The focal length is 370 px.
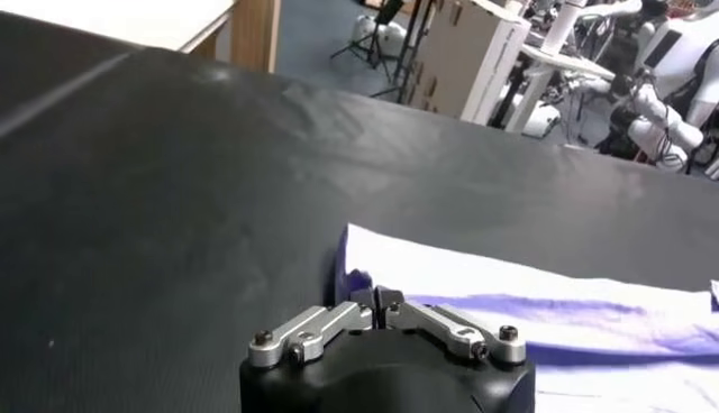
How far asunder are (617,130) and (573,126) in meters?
1.511

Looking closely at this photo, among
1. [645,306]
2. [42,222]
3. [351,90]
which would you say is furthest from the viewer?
[351,90]

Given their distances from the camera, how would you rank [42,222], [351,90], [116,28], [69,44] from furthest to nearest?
[351,90]
[116,28]
[69,44]
[42,222]

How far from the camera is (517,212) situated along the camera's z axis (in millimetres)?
438

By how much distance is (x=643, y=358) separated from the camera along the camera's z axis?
0.951ft

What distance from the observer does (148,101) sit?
0.421 metres

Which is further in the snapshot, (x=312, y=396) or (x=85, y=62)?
(x=85, y=62)

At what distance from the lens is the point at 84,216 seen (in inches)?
10.83

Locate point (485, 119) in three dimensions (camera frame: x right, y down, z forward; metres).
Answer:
(0.466, -0.327, 1.366)

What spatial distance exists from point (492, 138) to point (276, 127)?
346mm

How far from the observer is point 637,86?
150.7 cm

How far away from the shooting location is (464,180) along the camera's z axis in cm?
46.5

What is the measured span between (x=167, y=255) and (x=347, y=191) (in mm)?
180

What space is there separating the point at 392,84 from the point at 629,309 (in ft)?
9.802

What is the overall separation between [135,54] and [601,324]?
62.9cm

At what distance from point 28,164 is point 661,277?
2.064 feet

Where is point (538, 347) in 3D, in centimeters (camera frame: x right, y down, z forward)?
(13.4, 10.5, 27.5)

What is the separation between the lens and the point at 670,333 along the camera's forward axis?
1.033 ft

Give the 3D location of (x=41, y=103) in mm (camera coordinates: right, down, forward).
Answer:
(-320, -104, 367)

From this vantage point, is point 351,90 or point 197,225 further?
point 351,90

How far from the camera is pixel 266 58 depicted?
1020 millimetres

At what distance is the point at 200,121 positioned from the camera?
0.415 meters

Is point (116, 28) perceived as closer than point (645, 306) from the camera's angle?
No
